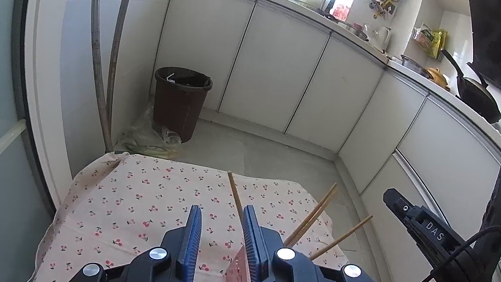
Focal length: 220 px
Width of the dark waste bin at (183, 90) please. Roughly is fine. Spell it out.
two hundred eleven millimetres

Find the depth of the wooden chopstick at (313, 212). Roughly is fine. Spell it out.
two hundred ninety-one millimetres

